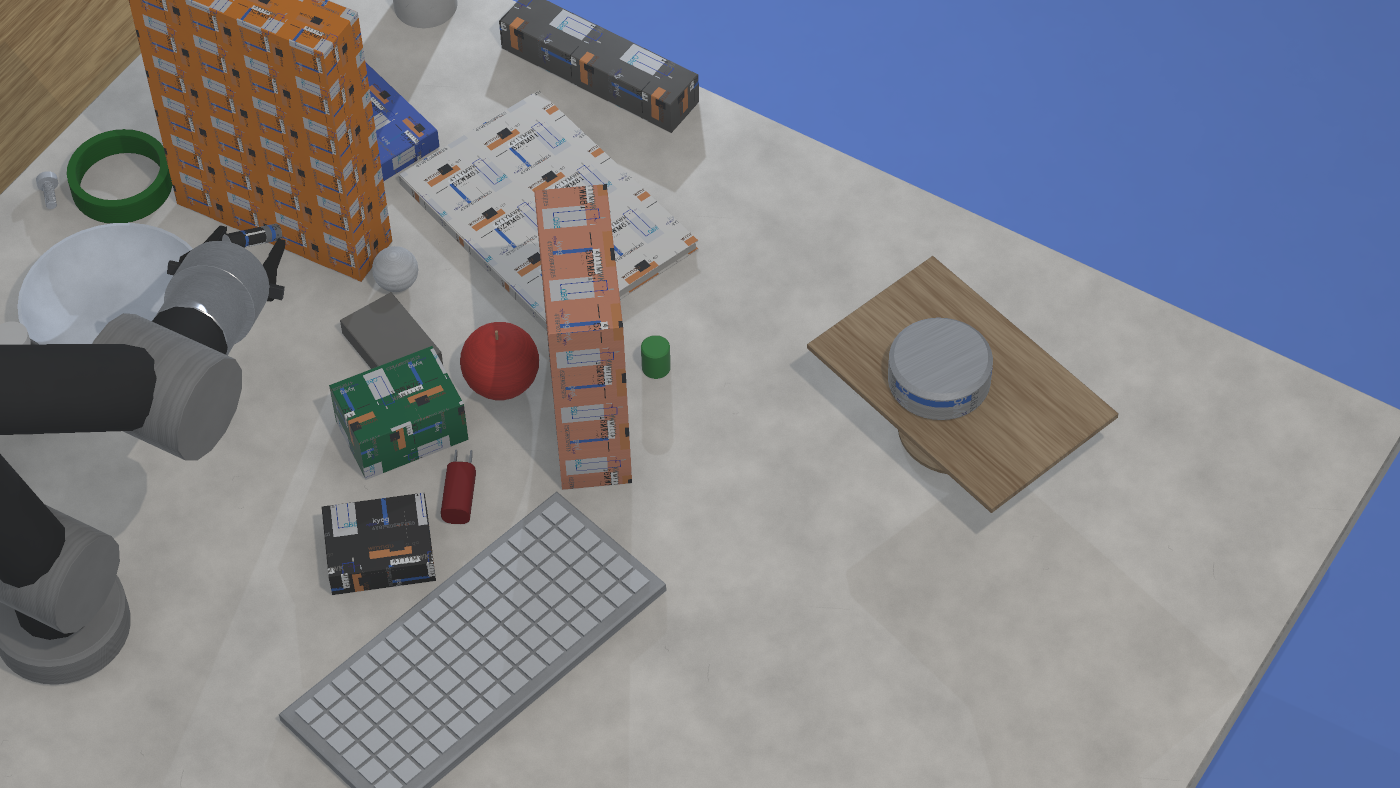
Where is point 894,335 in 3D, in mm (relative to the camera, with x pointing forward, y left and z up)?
(2548, -163, 49)

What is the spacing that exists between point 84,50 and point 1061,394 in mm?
1243

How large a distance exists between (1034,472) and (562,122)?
0.590 meters

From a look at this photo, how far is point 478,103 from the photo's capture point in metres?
2.805

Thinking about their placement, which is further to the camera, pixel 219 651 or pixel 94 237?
pixel 94 237

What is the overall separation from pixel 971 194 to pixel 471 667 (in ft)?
4.326

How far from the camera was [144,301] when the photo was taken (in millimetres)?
2667

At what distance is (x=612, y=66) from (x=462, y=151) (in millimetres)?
158

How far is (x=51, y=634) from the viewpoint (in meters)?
2.420

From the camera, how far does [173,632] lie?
2.469 meters

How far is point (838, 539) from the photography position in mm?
2513

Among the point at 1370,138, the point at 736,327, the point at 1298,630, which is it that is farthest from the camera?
the point at 1370,138

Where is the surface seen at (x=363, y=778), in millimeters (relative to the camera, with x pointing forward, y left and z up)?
(2371, 262, -299)

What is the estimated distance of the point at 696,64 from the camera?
3.688m

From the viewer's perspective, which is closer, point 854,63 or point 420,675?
point 420,675

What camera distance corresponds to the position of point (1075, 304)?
2.655 m

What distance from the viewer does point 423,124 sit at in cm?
275.8
